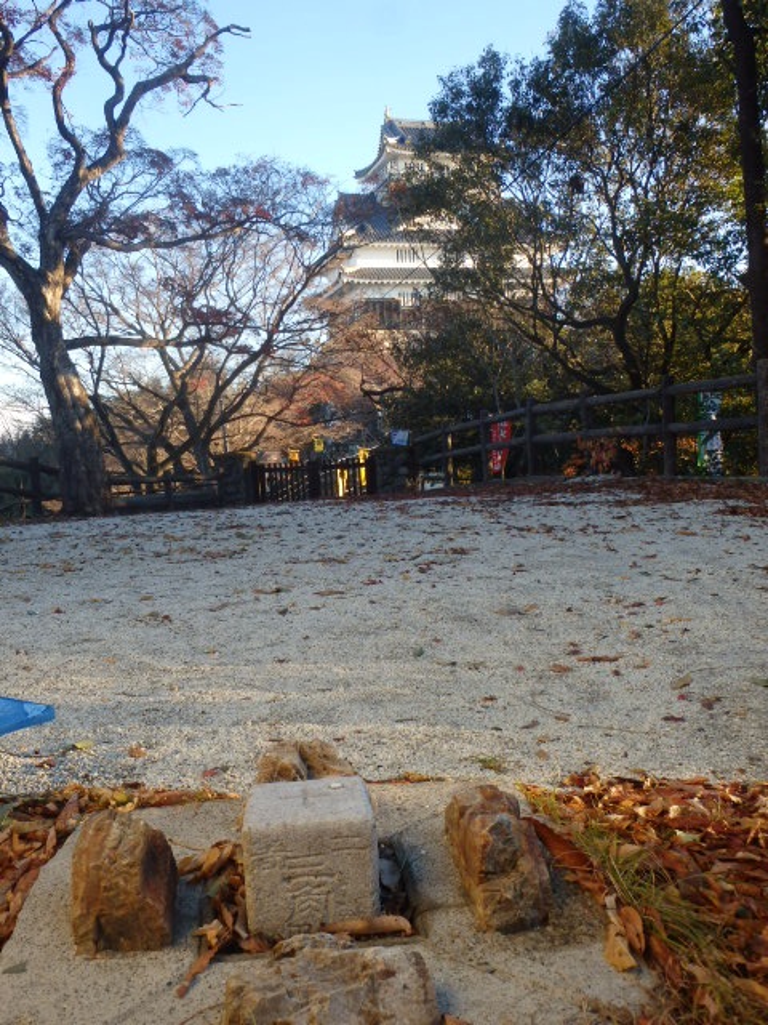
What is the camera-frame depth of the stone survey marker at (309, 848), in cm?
112.1
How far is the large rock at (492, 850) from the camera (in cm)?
112.8
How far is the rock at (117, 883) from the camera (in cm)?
112.8
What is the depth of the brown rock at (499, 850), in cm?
116.8
